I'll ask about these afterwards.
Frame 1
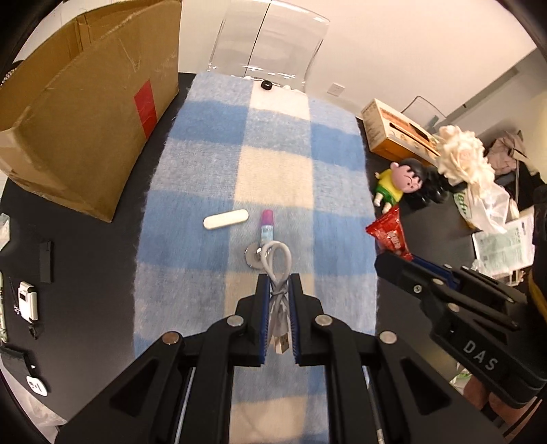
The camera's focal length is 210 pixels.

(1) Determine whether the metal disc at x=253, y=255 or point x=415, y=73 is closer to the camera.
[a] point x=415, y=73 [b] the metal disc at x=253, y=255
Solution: b
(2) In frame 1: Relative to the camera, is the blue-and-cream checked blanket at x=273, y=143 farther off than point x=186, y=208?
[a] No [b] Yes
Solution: b
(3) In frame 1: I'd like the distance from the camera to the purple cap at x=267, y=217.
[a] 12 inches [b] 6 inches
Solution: a
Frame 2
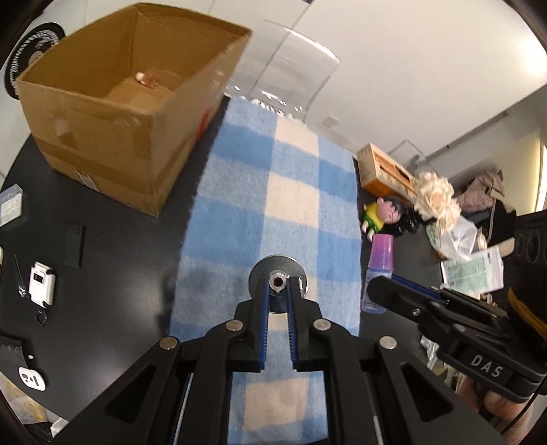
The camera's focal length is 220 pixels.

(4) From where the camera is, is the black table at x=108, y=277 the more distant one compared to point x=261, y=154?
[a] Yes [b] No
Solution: b
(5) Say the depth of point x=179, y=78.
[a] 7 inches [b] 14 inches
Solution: b
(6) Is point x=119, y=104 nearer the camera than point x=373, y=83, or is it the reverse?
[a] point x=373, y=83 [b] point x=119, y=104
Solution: b
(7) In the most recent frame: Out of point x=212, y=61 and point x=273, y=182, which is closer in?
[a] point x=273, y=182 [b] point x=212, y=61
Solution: b
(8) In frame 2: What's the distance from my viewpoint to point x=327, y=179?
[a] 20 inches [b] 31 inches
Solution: a
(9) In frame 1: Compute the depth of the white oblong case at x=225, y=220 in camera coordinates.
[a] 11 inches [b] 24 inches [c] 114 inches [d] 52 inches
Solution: a
